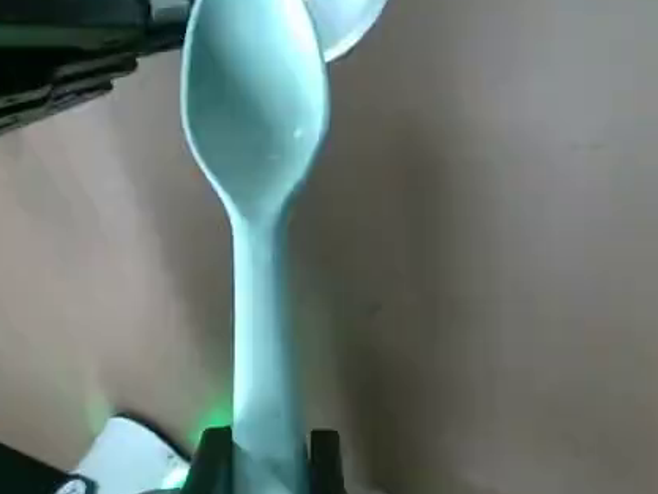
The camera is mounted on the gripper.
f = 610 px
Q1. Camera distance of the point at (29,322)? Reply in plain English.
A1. The point at (29,322) is at a depth of 75.3 cm.

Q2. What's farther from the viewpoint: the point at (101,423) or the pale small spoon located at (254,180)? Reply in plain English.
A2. Between the point at (101,423) and the pale small spoon located at (254,180), the object deeper in the scene is the point at (101,423).

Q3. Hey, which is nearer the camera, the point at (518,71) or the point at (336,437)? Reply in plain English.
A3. In the comparison between the point at (518,71) and the point at (336,437), the closer to the camera is the point at (336,437).

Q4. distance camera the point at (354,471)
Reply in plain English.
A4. The point at (354,471) appears at a camera distance of 59.4 cm.

